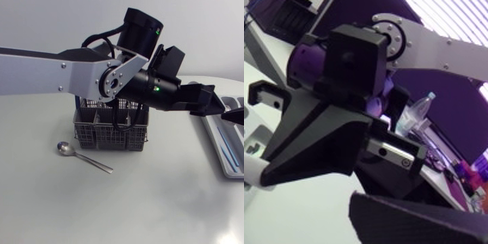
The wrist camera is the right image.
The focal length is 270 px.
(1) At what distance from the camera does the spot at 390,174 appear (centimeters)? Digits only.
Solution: 237
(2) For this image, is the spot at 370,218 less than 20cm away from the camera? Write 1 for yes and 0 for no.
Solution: 1
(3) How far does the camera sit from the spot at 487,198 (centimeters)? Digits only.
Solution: 206
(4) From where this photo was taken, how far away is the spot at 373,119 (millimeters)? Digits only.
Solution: 207
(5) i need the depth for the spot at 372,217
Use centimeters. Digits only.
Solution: 9
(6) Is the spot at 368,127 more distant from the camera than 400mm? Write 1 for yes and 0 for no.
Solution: 0
